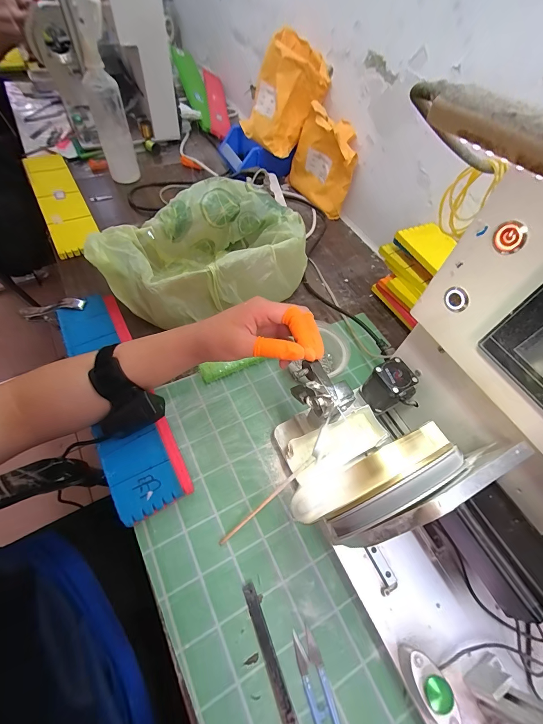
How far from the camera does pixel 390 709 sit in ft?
0.961

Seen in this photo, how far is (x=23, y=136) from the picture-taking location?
0.890 metres

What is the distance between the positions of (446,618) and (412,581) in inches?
1.68

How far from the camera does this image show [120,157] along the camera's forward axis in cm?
79.6

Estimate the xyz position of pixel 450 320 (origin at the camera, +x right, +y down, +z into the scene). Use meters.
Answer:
(0.159, -0.037, 0.274)

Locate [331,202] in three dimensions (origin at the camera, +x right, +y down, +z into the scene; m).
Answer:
(0.142, -0.374, 0.723)

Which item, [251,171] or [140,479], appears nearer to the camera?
[140,479]

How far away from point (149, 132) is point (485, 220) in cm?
101.8

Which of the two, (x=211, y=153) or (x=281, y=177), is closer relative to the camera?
(x=281, y=177)

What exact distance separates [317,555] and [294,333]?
0.259 m

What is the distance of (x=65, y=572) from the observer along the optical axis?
0.365 m

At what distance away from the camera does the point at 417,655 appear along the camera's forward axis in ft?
0.927

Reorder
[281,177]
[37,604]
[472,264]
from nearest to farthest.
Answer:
[472,264]
[37,604]
[281,177]

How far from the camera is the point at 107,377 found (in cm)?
35.0

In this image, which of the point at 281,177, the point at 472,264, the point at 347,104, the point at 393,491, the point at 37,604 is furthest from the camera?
the point at 281,177

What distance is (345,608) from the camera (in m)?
0.332

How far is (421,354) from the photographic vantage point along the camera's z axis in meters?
0.369

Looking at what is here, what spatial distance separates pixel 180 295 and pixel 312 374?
249 millimetres

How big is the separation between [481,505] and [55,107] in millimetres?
1576

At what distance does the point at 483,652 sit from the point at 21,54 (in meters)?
1.998

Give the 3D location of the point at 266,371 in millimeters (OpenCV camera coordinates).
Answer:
(-8, 15, 488)

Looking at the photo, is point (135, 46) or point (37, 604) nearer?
point (37, 604)

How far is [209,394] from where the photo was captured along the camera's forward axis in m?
0.457
